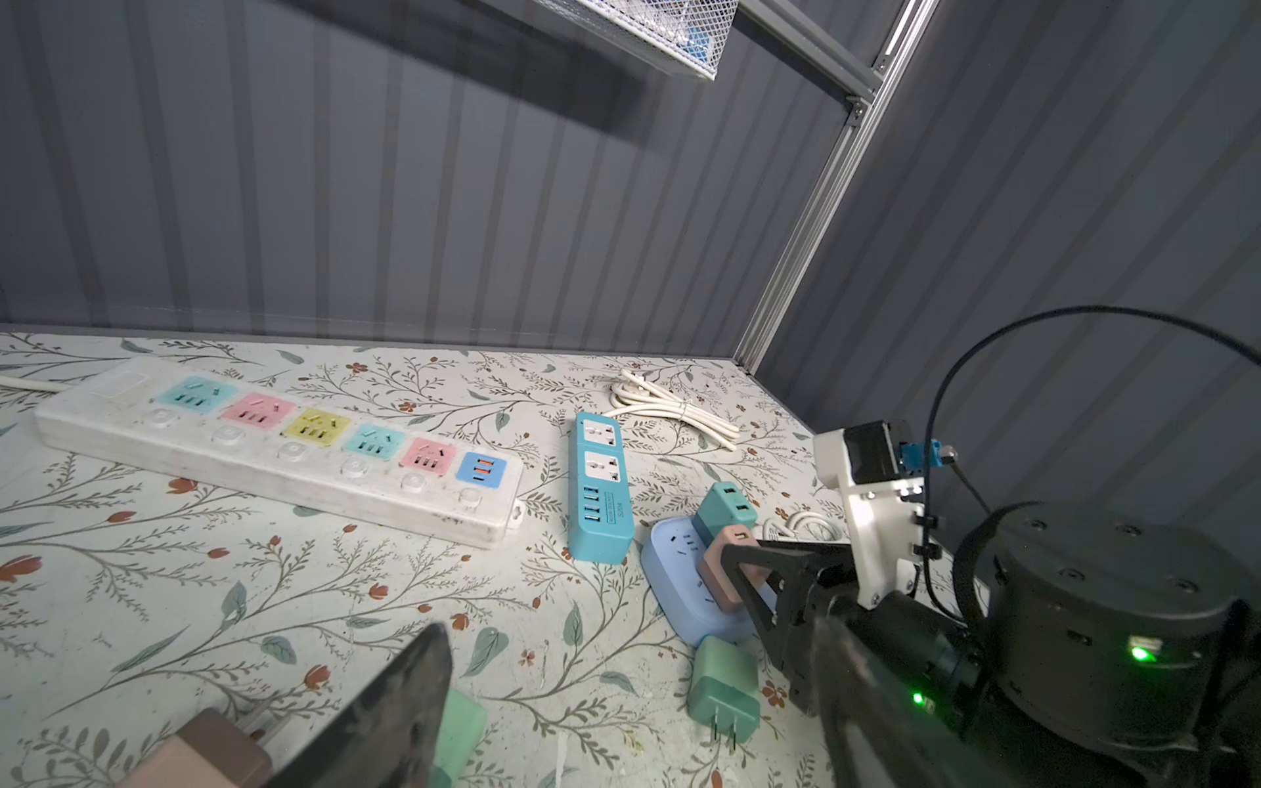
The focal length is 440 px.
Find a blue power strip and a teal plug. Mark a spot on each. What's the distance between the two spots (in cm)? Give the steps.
Blue power strip: pixel (601, 523), depth ≈ 36.0 cm
Teal plug: pixel (724, 510), depth ≈ 36.1 cm
Gap across the image ≈ 10.0 cm
Depth gap = 36.1 - 36.0 = 0.1 cm
Total distance = sqrt(gap across the image^2 + depth gap^2) = sqrt(10.0^2 + 0.1^2) = 10.0 cm
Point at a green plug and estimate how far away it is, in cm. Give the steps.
Location: (724, 707)
Opposite edges: (691, 683), (756, 694)
Span in the image = sqrt((756 - 691)^2 + (694 - 683)^2) = 66 px
Real span ≈ 4.3 cm
Distance = focal length * real span / span in the image = 440 * 4.3 / 66 = 28.7 cm
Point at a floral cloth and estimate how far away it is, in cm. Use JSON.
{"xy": [186, 597], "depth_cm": 25.1}
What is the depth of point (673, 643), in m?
0.33
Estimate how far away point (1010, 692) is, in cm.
17.5
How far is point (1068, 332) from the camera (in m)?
0.52
